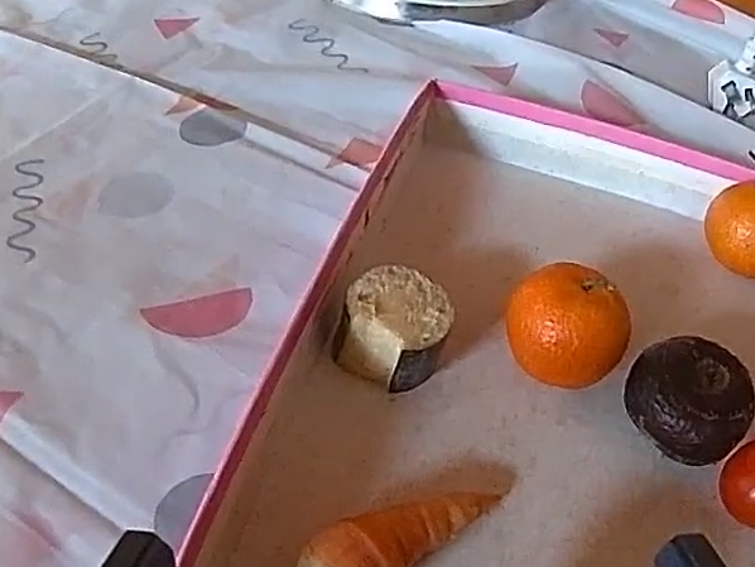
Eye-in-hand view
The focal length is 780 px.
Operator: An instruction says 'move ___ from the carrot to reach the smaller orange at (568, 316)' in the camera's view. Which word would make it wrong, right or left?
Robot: Left.
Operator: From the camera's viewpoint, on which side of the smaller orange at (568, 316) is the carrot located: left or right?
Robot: Left.
